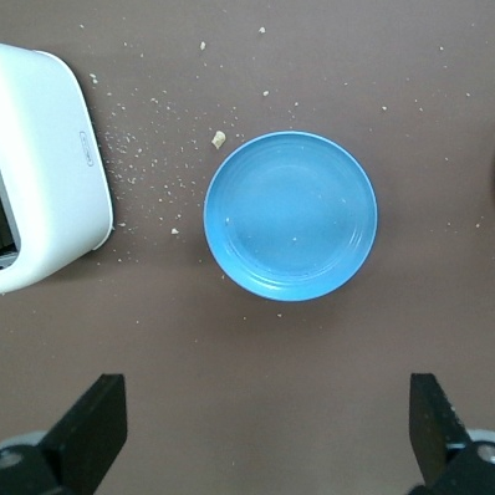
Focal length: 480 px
Operator: hey, is the gripper to the right of the toaster near (1,112) right now?
Robot: Yes.
Operator: Given that the blue plate near (291,202) won't move, must the toaster near (1,112) go left or right to reach it?
Robot: Right.
Operator: Would a 20 cm advance along the gripper axis leave the fingertips short of the level of the toaster near (1,112)?
Robot: Yes.
Operator: Hey, if I nudge the gripper 62 cm forward, are the fingertips going to end up past the blue plate near (291,202)?
Robot: Yes.
Operator: Hey, if I want the gripper to keep clear of the blue plate near (291,202), should it head down or up in the picture?
Robot: Down.
Operator: Retreating from the toaster near (1,112): gripper down or up in the image?
Robot: Down.
